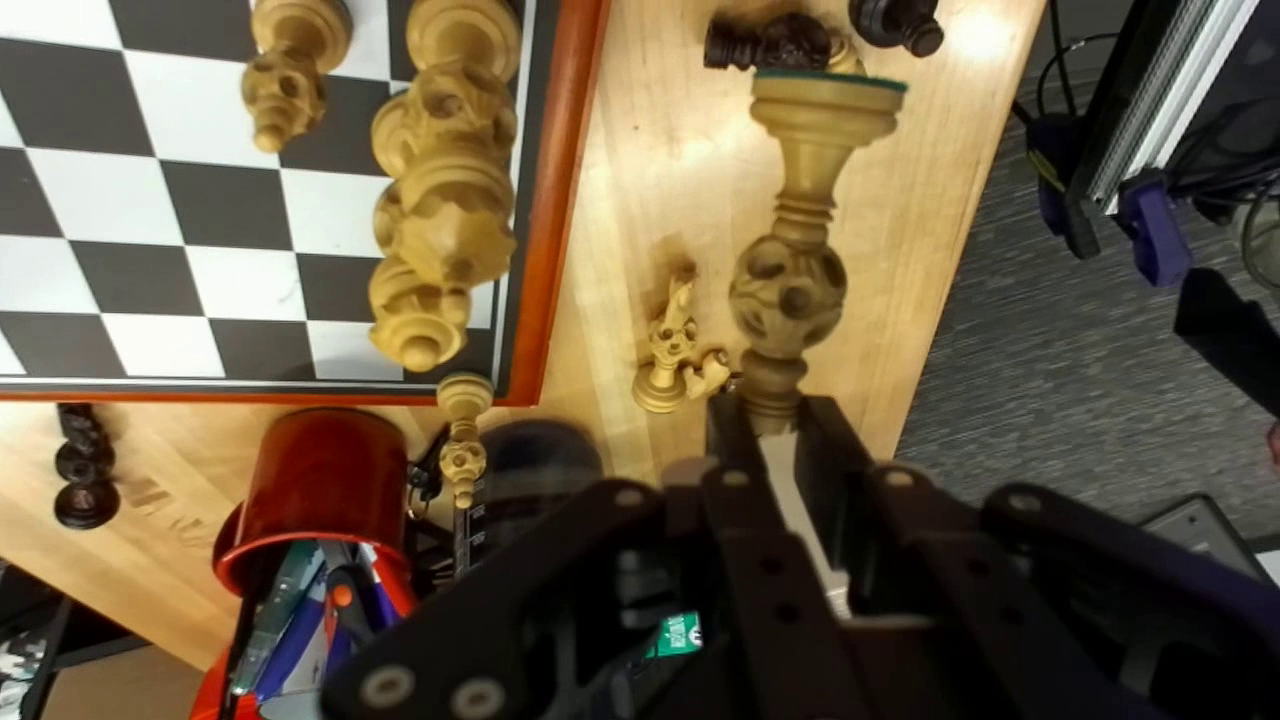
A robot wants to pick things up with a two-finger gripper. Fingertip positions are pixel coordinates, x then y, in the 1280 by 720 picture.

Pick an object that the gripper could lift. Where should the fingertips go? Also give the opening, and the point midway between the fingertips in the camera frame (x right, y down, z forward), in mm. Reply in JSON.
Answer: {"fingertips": [[627, 351], [715, 324]], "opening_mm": 49, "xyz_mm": [16, -12, 391]}

